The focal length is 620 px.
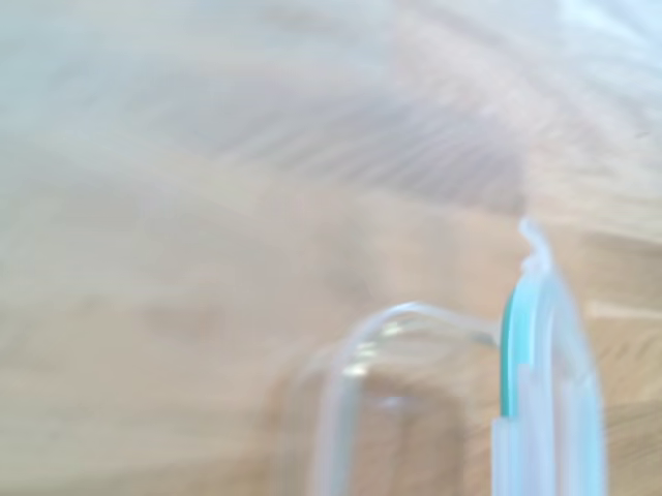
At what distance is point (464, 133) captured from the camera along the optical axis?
0.352 m

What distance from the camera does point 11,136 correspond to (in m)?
0.211

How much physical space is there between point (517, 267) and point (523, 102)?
0.109 meters

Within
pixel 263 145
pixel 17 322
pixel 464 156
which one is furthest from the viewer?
pixel 464 156

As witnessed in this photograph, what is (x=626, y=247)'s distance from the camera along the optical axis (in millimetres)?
429

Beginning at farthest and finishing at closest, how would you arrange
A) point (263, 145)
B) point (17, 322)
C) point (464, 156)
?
point (464, 156), point (263, 145), point (17, 322)

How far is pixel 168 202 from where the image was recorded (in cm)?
23.8

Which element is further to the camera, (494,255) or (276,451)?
(494,255)

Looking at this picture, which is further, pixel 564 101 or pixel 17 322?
pixel 564 101

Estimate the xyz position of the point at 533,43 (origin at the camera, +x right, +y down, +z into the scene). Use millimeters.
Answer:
(127, -136, 410)

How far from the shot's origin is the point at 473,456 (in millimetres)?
309

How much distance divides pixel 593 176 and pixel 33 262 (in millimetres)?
353

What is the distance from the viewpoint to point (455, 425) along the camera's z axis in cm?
30.7

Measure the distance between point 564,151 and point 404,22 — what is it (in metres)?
0.144

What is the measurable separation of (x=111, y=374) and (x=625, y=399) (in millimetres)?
310

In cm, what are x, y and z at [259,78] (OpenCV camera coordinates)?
(-3.5, -7.6, 27.4)

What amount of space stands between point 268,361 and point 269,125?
4.01 inches

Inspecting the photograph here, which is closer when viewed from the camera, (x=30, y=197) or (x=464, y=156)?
(x=30, y=197)

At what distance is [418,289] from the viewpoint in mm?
308

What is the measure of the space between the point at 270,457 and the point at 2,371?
103 millimetres

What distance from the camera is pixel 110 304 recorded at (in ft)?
0.717

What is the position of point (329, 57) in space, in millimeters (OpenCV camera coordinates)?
(-5, -94, 300)

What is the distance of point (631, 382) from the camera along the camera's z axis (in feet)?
1.287
